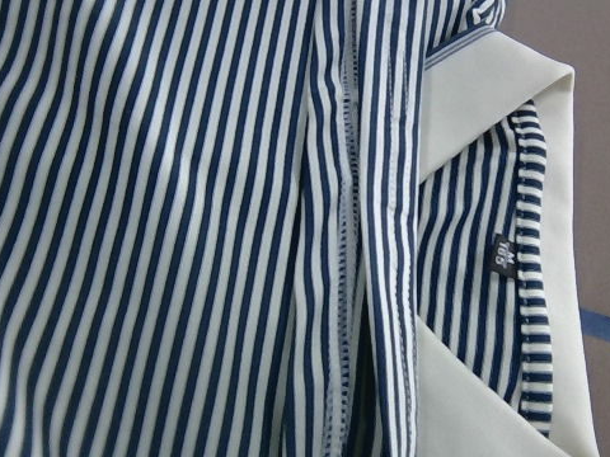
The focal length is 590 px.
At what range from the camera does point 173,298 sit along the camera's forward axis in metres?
0.183

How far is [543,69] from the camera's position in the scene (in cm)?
23.7

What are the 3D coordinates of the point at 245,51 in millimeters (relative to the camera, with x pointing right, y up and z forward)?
(-22, 66, 220)

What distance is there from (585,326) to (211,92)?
6.65 inches

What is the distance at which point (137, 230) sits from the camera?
18.8cm

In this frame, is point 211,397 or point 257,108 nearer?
point 211,397

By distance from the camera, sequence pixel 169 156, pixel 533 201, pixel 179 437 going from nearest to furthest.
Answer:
pixel 179 437 < pixel 169 156 < pixel 533 201

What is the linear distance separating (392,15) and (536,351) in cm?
13.7

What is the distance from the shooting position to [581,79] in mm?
266

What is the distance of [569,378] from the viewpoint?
0.199 metres

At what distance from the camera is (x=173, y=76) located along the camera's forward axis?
211 mm

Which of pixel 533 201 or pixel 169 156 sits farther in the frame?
pixel 533 201

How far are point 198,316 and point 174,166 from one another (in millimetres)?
50

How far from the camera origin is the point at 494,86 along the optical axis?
0.231 m

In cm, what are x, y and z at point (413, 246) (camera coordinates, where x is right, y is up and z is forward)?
(3.7, -0.6, 19.9)

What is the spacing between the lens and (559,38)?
271mm

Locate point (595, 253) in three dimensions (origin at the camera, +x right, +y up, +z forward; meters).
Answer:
(0.121, -0.010, 0.238)

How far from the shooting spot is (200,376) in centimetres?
17.8

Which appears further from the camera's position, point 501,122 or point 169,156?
point 501,122

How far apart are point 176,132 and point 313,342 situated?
0.277 feet

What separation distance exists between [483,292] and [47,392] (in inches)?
5.64

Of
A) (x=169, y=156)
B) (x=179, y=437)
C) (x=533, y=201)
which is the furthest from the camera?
(x=533, y=201)
